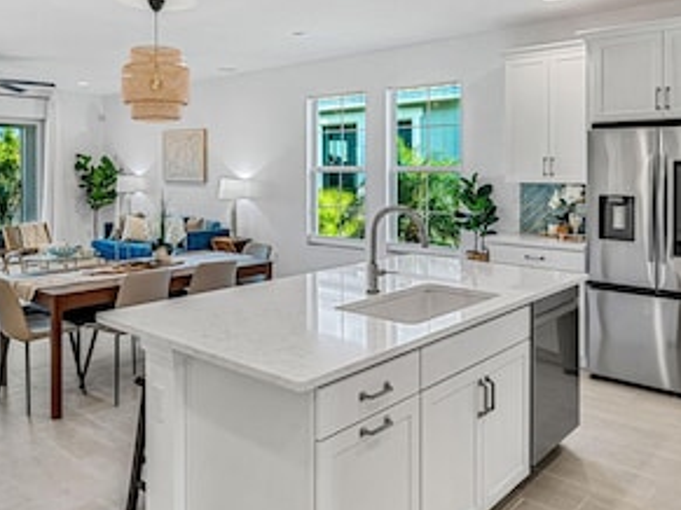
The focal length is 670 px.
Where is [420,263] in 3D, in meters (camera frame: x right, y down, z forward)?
(0.41, 0.03, 3.62)

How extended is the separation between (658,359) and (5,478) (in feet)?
12.1

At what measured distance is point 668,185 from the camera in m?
4.19

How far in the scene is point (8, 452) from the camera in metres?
3.38

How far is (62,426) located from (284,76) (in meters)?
4.75

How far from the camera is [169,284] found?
4.39 m

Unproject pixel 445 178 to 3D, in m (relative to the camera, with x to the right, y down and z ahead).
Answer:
(0.96, -0.72, 6.23)

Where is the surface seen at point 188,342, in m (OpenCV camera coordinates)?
(-0.47, 0.26, 2.08)

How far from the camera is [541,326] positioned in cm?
309

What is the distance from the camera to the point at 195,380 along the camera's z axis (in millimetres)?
2206

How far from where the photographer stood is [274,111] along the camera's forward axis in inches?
295

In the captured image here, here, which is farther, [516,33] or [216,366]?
[516,33]

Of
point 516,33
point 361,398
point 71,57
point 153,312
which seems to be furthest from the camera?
point 71,57

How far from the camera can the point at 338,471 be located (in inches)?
77.1

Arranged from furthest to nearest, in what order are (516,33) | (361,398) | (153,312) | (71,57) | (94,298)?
(71,57) > (516,33) > (94,298) > (153,312) > (361,398)

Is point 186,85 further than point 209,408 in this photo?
Yes

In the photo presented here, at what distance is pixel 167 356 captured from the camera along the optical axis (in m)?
2.23

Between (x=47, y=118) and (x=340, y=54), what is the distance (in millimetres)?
4893

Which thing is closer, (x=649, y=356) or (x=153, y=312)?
(x=153, y=312)

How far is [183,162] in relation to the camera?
8615 mm

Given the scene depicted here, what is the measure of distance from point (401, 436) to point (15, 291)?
2707 millimetres

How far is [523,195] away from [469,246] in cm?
65

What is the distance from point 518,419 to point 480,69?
11.8 ft
